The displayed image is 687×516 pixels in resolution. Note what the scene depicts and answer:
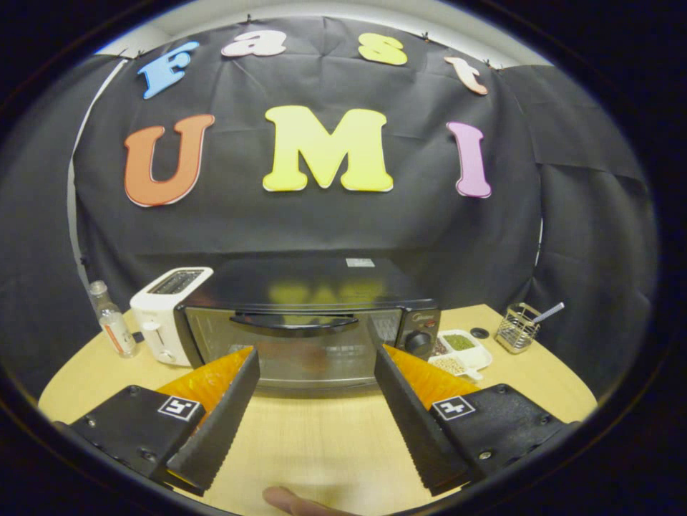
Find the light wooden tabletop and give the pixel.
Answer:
(313, 436)

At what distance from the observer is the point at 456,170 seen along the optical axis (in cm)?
62.1

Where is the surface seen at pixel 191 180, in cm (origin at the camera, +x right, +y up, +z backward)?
(-40.8, 24.7, -49.5)

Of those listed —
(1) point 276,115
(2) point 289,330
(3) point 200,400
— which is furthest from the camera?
(1) point 276,115

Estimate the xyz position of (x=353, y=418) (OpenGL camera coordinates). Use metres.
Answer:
(0.024, -0.277, -0.265)

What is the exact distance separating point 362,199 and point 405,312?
43.2cm

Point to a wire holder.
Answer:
[517,328]

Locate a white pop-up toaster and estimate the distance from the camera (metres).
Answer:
(164, 315), 0.277 metres

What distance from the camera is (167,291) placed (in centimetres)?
32.8

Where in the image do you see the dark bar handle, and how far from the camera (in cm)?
(293, 322), 23.8 cm

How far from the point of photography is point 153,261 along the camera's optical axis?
50.6 centimetres

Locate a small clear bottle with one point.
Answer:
[111, 319]

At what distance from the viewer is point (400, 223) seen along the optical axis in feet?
2.09

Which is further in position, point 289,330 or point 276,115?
point 276,115

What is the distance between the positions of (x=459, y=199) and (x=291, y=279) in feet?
1.98

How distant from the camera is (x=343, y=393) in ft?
1.04

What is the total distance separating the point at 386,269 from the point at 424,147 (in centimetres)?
49.6

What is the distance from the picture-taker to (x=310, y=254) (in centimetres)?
60.4

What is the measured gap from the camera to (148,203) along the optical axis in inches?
18.42

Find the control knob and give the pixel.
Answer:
(420, 342)

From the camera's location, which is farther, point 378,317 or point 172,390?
point 378,317

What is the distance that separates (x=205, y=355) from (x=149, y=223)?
1.693ft

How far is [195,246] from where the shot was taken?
1.755ft
